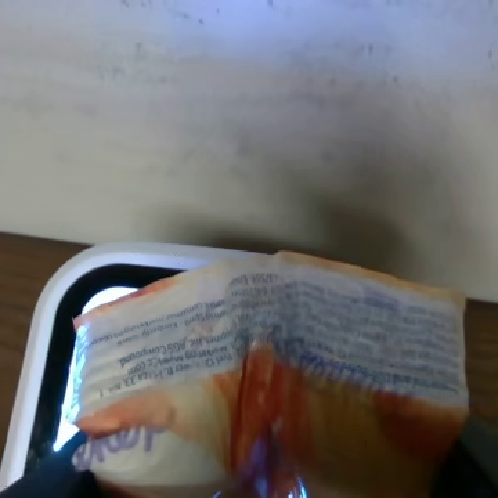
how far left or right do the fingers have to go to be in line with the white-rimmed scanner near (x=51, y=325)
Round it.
2 inches left
